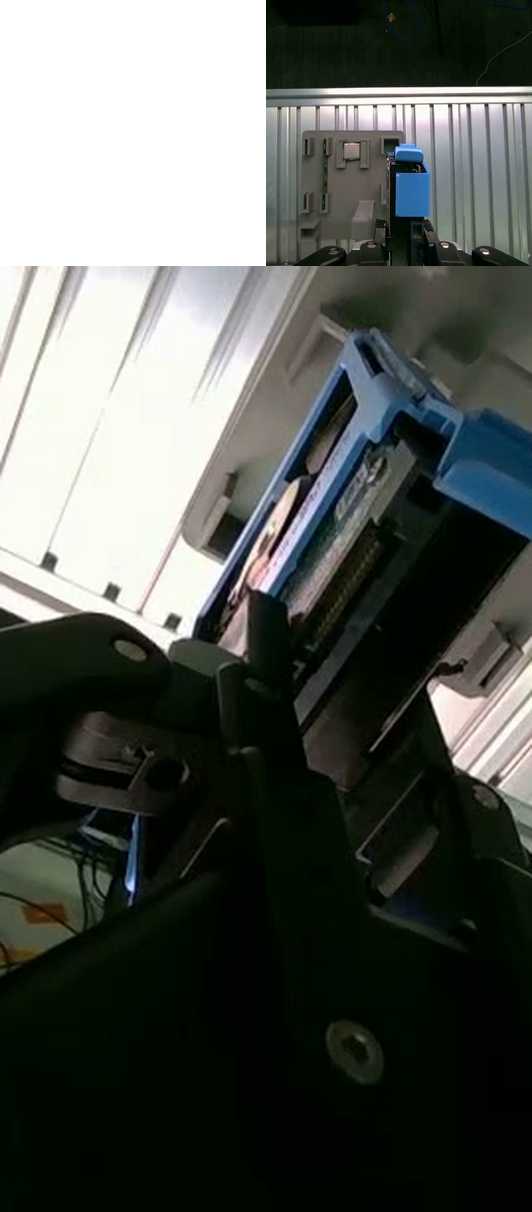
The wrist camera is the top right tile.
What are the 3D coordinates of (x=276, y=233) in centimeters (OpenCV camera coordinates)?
(-24.6, 20.1, 42.5)

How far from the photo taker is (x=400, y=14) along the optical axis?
131.0 cm

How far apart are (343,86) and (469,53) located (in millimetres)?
772

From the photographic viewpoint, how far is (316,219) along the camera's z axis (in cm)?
42.2

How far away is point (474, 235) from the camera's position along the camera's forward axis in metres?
0.455

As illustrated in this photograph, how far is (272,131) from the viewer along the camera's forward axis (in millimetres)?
437

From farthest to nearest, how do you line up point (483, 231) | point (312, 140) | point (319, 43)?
1. point (319, 43)
2. point (483, 231)
3. point (312, 140)

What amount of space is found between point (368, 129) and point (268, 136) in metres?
0.206

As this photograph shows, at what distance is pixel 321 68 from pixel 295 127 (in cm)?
91.0

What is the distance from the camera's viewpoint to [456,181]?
45.9 centimetres

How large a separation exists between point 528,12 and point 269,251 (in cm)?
175.4

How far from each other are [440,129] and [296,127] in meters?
0.299

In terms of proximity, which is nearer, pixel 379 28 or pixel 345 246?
pixel 345 246

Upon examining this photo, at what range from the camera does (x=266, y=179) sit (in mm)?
430

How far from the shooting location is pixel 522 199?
46.7cm

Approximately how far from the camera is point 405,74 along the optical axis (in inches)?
50.59

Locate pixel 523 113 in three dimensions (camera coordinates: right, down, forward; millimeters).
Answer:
(270, -43, 482)

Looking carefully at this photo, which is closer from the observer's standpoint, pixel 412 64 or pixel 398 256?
pixel 398 256

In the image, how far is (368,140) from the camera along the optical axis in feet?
1.431

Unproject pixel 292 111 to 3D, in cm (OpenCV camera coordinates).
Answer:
(-21.9, -4.4, 44.3)

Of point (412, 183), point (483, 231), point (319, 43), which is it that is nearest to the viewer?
point (412, 183)

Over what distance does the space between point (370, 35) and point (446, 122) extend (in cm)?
102.2

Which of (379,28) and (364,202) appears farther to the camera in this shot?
(379,28)
